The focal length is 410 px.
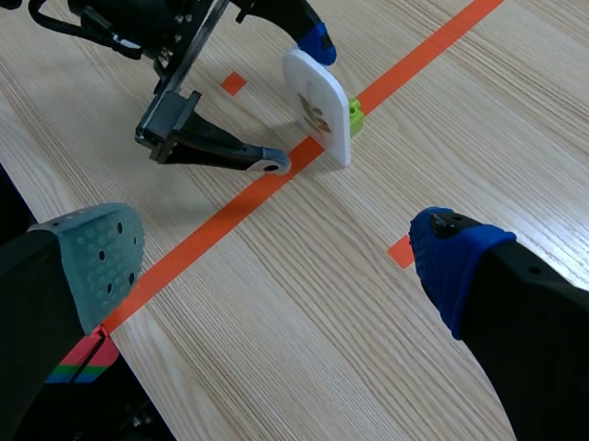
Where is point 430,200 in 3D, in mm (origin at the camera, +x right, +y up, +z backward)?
(107, 16, -317)

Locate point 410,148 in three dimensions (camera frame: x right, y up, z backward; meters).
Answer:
(0.096, 0.059, -0.333)

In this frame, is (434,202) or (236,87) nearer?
(434,202)

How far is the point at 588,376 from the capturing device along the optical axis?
6.3 cm

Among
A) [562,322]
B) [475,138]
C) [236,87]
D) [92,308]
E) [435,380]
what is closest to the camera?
[562,322]

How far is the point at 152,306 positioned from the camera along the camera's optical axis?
32.3cm

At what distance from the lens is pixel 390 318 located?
29.4 cm

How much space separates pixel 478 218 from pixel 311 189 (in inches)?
5.22

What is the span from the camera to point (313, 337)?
0.298 m

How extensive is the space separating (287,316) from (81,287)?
21.5cm

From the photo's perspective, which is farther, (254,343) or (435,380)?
(254,343)

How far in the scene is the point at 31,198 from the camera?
37.1 cm

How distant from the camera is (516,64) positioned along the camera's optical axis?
344mm

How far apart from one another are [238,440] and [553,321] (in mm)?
266

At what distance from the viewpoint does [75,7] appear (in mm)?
248

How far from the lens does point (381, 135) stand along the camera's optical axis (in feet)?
1.119

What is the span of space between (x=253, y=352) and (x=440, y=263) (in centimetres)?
22.5

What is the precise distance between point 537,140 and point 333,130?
0.556 ft

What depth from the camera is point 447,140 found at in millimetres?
331

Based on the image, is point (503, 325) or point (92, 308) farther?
point (92, 308)

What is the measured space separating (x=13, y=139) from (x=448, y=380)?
1.417ft

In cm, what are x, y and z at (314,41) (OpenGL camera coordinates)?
(1.5, 13.4, -30.1)

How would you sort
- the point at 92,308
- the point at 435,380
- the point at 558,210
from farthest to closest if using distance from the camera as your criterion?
the point at 558,210 > the point at 435,380 > the point at 92,308
